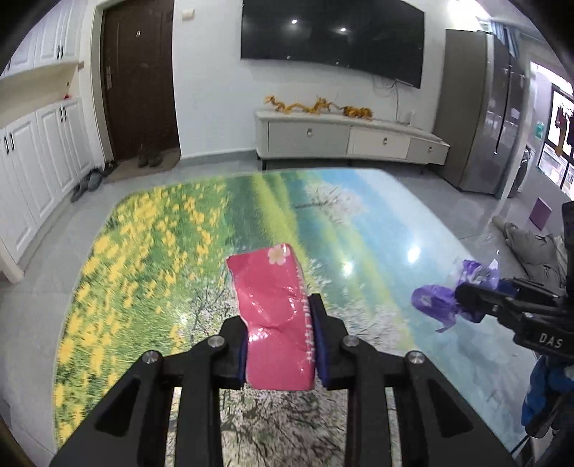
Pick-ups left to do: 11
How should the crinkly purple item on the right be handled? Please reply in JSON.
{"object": "crinkled purple wrapper", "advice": "Grip it lightly by an edge and avoid pulling hard, since thin crinkly material can tear."}
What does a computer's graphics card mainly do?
It mainly processes and renders the images shown on the display.
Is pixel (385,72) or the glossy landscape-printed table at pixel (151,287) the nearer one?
The glossy landscape-printed table at pixel (151,287)
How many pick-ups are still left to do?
There are 11 pick-ups left to do.
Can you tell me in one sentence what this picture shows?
A black gripper holds a pink packet over a glossy table printed with a colourful landscape, while another gripper on the right holds a crinkled purple wrapper in a room with a wall-mounted screen and white cabinets.
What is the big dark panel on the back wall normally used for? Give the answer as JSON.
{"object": "wall-mounted screen", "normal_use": "watching shows, films or other video"}
